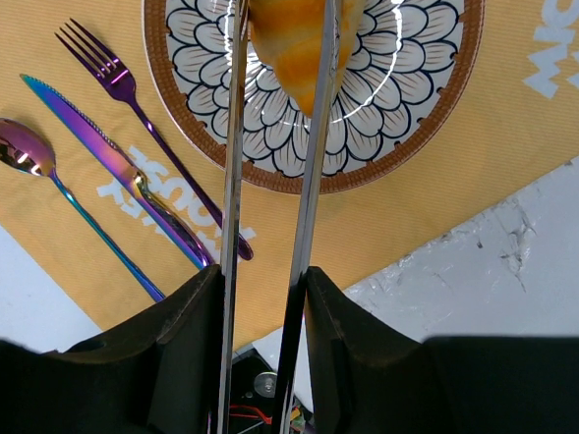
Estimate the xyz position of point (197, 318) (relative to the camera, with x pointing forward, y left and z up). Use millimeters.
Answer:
(99, 24, -27)

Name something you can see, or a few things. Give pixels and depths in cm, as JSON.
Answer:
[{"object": "bread", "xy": [302, 36], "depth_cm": 19.5}, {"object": "spoon", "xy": [12, 149], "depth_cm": 28.0}, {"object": "fork", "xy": [115, 85], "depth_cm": 28.2}, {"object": "plate", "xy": [410, 135], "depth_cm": 25.7}, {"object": "knife", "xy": [95, 139], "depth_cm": 29.5}]

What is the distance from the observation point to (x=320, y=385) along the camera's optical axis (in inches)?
3.66

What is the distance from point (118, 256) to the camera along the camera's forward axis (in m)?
0.327

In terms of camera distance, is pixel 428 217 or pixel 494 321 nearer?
pixel 428 217

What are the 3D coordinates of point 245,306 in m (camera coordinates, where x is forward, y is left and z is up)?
(0.337, 0.039, -0.080)

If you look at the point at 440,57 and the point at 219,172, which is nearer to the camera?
the point at 440,57

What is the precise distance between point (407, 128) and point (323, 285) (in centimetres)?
17.6

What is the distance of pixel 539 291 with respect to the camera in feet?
1.041

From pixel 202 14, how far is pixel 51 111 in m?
0.141

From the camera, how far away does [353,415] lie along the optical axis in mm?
61

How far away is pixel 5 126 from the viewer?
10.82 inches

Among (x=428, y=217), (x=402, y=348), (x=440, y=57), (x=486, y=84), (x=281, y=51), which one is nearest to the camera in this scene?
(x=402, y=348)

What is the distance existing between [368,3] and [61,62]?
22.2 cm

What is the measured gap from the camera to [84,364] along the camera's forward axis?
0.041m

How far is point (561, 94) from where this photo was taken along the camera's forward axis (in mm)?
271

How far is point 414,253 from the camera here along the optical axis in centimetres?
31.4

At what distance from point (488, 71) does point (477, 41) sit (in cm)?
4.5
